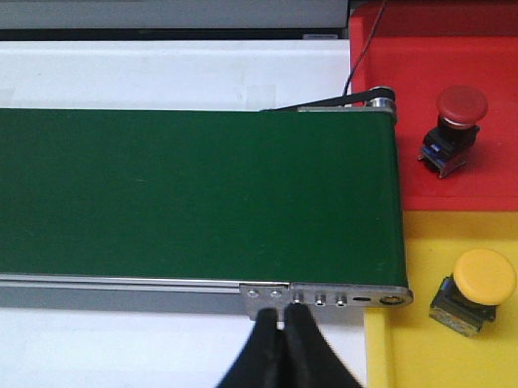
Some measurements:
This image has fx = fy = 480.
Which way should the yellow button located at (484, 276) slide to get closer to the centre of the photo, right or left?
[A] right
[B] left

B

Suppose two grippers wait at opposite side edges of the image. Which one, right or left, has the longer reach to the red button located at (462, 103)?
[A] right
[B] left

B

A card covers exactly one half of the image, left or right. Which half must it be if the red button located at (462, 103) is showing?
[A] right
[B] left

B

